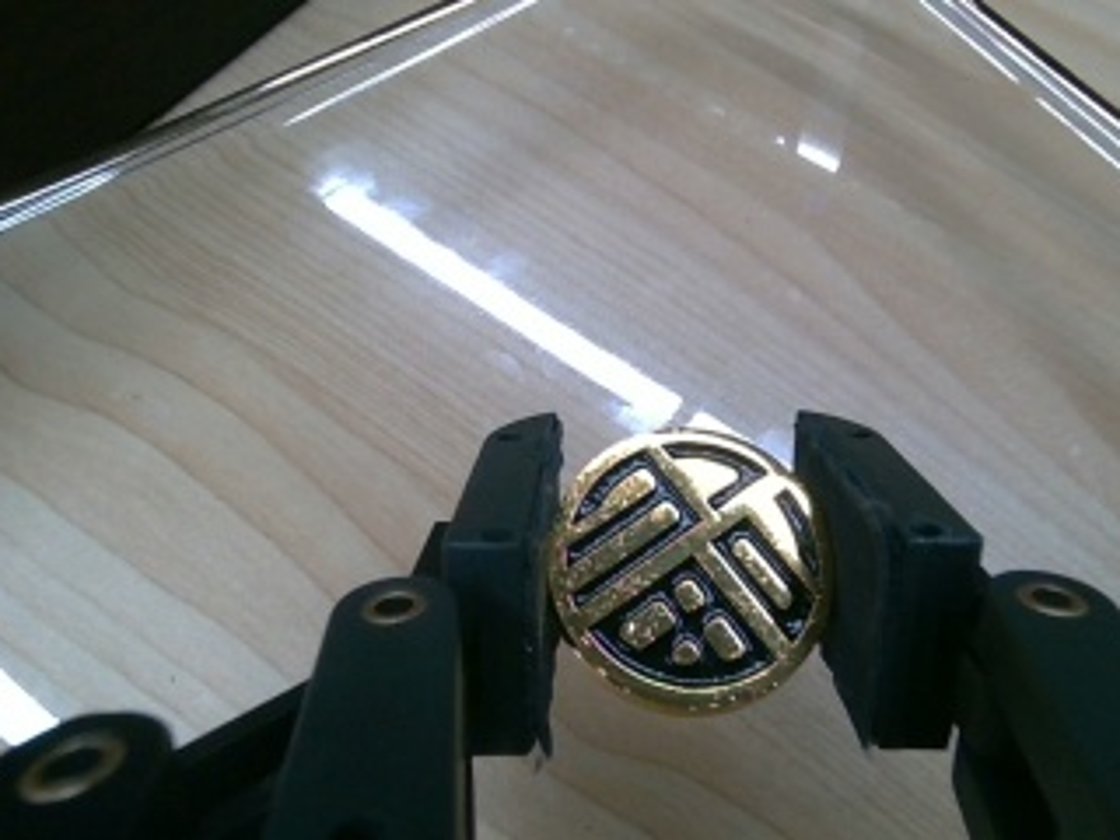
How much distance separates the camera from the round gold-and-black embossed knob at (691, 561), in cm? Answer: around 8.7 centimetres
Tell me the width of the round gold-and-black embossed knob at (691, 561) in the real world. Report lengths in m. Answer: around 0.031 metres
